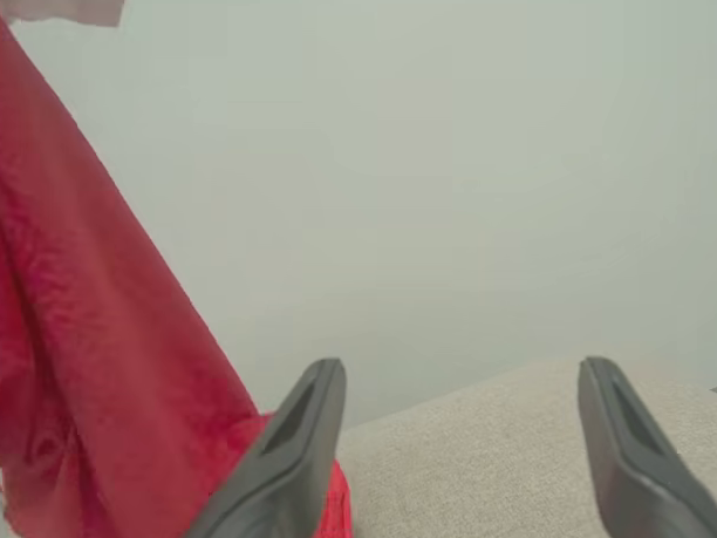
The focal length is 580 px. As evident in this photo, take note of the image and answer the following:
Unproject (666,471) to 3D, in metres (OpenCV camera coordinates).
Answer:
(0.042, 0.028, 0.071)

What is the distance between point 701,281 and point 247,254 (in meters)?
0.663

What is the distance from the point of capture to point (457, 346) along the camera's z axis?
0.797m

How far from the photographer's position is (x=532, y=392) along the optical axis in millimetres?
475

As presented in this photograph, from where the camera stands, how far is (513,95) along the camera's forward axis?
0.745 m

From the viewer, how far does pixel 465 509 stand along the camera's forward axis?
0.337 m

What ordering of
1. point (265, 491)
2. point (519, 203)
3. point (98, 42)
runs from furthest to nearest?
point (519, 203) → point (98, 42) → point (265, 491)

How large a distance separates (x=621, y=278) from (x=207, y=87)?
0.602 metres

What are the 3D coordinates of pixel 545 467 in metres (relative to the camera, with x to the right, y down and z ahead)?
(0.121, 0.130, 0.354)

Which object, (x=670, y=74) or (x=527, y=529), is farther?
(x=670, y=74)

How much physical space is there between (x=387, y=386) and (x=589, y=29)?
54.5 cm

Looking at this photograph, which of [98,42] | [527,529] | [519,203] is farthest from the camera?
[519,203]

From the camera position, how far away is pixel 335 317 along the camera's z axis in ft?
2.538

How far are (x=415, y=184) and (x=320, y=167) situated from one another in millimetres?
120

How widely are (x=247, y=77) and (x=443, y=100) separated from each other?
0.233m

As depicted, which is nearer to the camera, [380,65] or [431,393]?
[380,65]

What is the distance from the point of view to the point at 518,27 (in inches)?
28.78

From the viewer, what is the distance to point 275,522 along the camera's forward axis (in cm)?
7.5

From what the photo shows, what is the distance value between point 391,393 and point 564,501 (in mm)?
491

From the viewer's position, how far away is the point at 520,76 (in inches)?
29.16

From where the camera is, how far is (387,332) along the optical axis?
78.4 centimetres

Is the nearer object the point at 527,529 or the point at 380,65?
the point at 527,529

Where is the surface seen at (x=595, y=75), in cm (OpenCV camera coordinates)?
(31.4, -25.7, 74.8)
